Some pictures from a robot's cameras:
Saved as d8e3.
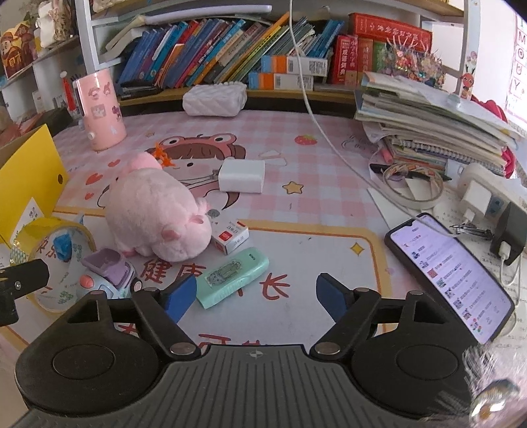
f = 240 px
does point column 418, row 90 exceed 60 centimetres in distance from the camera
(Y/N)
N

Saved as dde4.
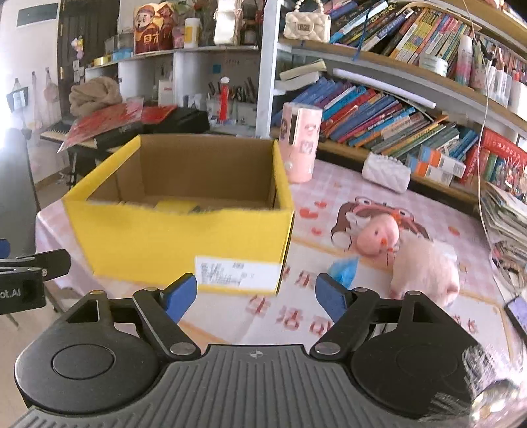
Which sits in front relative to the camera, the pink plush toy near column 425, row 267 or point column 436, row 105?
the pink plush toy near column 425, row 267

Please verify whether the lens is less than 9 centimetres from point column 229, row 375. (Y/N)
Y

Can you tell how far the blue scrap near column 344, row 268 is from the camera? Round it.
27 centimetres

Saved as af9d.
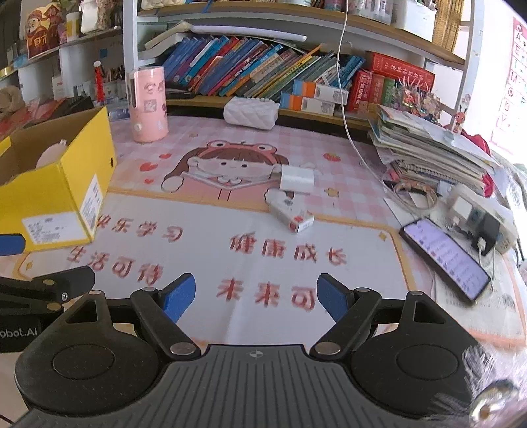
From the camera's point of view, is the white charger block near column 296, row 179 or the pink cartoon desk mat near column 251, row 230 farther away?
the white charger block

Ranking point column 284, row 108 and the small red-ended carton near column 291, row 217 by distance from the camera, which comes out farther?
point column 284, row 108

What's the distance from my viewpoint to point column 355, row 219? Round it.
33 centimetres

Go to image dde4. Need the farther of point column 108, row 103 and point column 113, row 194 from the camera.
point column 108, row 103

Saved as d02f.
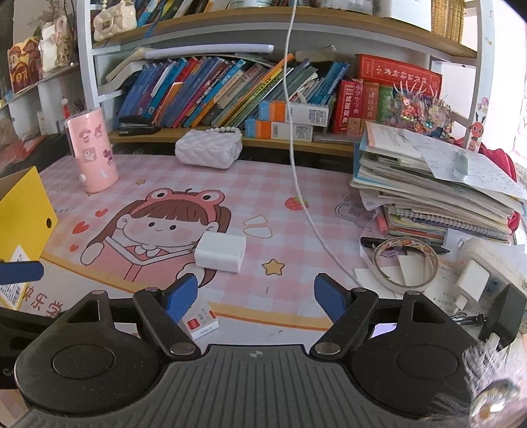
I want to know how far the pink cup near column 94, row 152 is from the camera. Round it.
38 centimetres

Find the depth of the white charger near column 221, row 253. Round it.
26 centimetres

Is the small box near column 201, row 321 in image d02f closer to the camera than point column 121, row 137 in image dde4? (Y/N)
Y

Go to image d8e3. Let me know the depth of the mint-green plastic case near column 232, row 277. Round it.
18 centimetres

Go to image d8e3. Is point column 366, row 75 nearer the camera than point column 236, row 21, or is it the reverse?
point column 366, row 75

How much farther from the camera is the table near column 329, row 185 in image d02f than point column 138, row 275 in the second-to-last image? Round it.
20 centimetres

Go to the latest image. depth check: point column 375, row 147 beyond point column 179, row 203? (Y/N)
N

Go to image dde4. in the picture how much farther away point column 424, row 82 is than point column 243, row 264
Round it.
26 centimetres

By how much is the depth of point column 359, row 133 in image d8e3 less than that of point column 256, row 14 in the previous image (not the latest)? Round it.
9 centimetres

